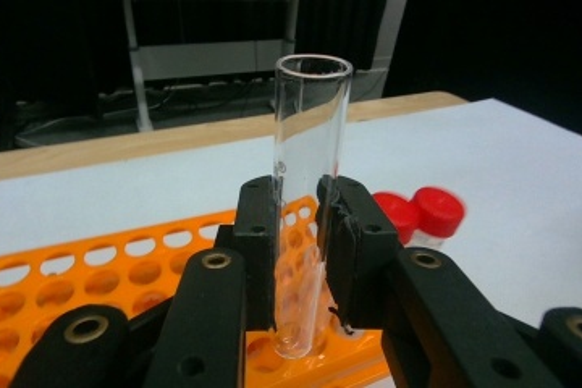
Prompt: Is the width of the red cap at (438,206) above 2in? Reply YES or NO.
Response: NO

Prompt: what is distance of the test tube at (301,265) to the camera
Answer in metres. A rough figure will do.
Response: 0.08m

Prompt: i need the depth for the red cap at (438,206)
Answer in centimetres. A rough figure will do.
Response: 14cm

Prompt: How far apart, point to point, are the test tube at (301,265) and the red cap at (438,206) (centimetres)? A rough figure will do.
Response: 8cm

